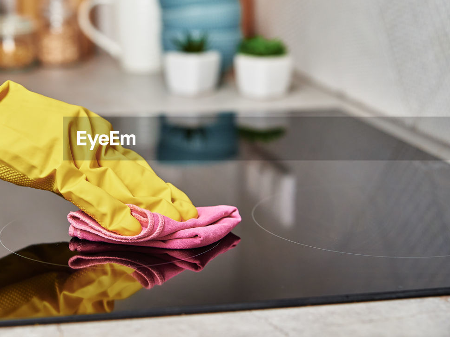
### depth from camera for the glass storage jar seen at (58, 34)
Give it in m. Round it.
Estimated at 1.7 m.

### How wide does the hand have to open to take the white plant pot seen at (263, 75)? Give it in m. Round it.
That'd be about 0.1 m.

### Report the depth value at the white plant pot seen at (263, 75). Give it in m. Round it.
Estimated at 1.5 m.

